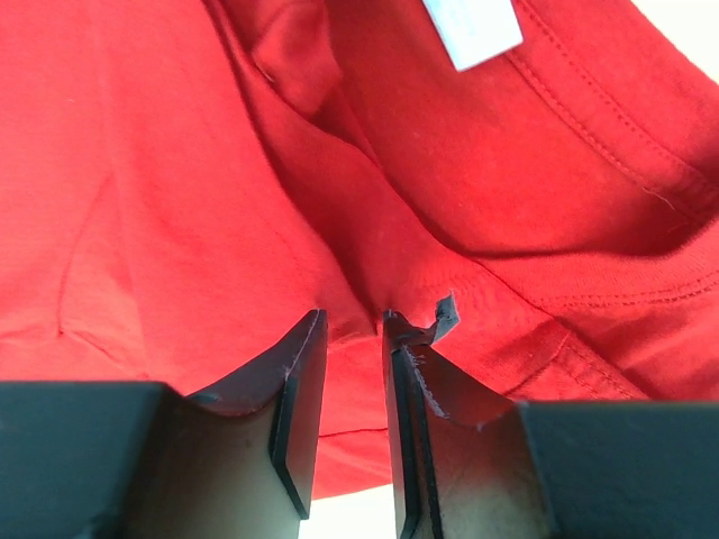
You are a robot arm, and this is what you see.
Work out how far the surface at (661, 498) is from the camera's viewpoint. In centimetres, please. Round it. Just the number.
3
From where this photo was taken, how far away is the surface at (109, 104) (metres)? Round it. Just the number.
0.13
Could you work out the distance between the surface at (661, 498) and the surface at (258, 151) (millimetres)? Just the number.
119
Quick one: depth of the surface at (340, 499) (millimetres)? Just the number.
242
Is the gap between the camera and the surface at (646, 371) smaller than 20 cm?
yes
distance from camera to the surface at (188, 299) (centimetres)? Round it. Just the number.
16
